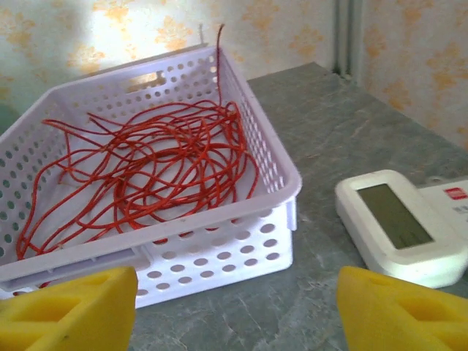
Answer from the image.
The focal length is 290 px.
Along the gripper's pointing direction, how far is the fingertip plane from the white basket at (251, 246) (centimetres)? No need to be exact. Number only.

7

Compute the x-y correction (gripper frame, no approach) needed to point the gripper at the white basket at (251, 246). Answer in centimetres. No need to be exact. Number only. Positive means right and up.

(1, -4)

